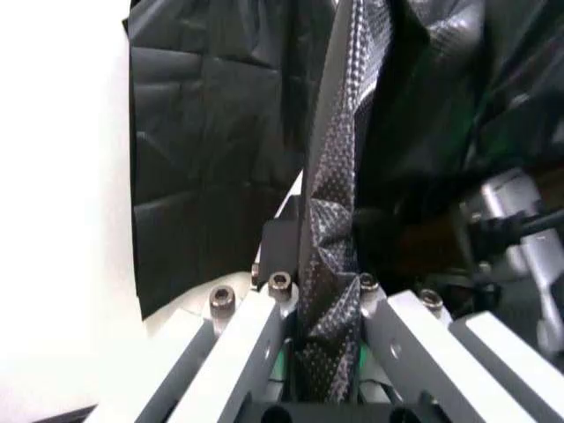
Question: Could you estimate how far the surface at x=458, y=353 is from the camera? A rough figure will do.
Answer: 6 cm

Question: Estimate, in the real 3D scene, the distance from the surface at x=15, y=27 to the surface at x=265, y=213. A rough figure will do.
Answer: 31 cm

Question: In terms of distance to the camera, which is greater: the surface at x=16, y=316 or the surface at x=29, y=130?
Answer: The surface at x=16, y=316

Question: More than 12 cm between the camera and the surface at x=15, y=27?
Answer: Yes

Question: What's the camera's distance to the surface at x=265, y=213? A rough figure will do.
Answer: 43 cm

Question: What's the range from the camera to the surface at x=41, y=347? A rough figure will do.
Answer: 36 cm

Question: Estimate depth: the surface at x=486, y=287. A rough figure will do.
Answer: 17 cm

